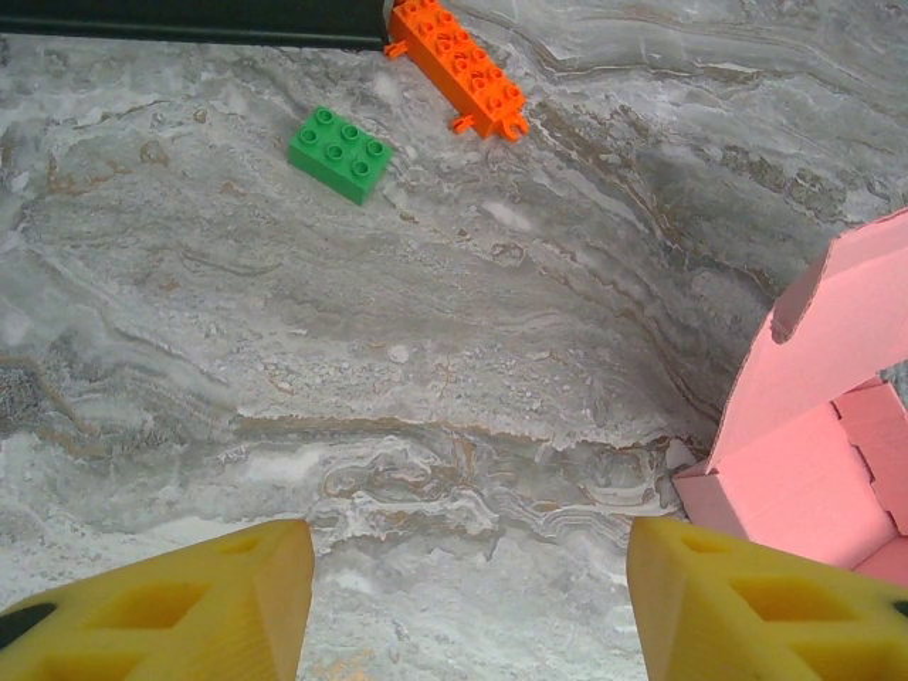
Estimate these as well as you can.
Turn the image a quarter turn anticlockwise: which of the studded orange plastic brick at pixel (x=427, y=34) or the green brick at pixel (x=329, y=148) is then nearer the left-hand edge?
Answer: the studded orange plastic brick
From the camera's perspective, should a hand pushing the green brick at pixel (x=329, y=148) sideways away from the gripper start on its right or left side?
Answer: right
